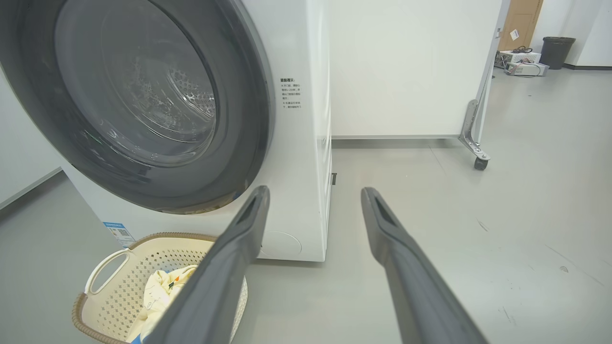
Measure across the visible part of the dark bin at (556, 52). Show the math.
Real size: about 29.4 cm
Edges: (554, 69), (559, 37)
Apparent size = sqrt((559 - 554)^2 + (69 - 37)^2) = 32 px
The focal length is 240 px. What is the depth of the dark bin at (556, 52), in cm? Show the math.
Distance from the camera = focal length * real size / apparent size = 240 * 29.4 / 32 = 220.5 cm
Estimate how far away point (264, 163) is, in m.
0.438
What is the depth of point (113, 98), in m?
0.440
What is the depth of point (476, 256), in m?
0.614
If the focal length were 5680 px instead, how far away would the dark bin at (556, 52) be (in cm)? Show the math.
Distance from the camera = focal length * real size / apparent size = 5680 * 29.4 / 32 = 5218.5 cm
